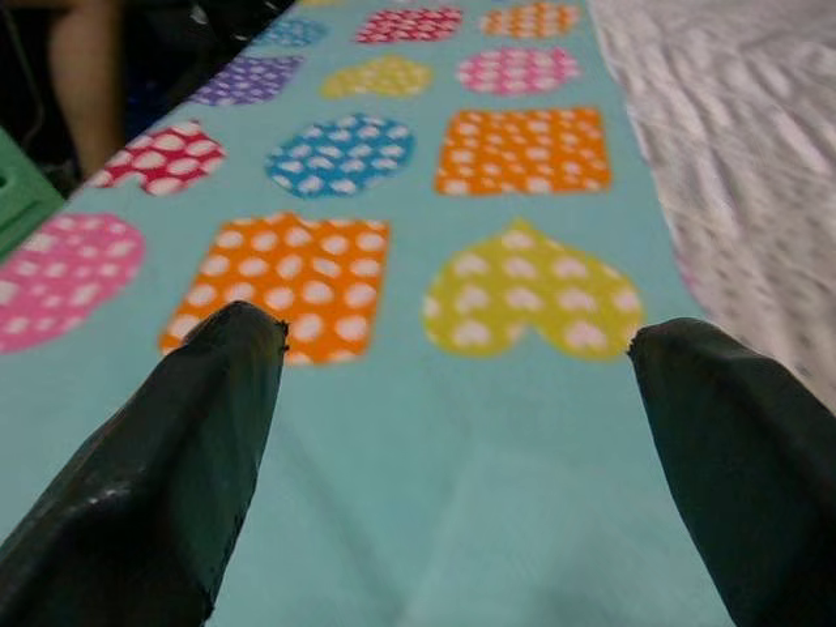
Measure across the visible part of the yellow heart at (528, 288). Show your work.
Physical size ≈ 12.2 cm
Edge pixels: (432, 286), (637, 291)
Size in pixels = sqrt((637 - 432)^2 + (291 - 286)^2) = 205 px
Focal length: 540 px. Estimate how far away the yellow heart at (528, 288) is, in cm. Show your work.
Depth = focal length * physical size / size in pixels = 540 * 12.2 / 205 = 32.1 cm
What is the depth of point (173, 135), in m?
0.526
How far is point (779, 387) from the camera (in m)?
0.070
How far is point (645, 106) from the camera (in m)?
0.496
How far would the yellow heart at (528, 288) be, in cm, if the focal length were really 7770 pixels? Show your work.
Depth = focal length * physical size / size in pixels = 7770 * 12.2 / 205 = 462.4 cm
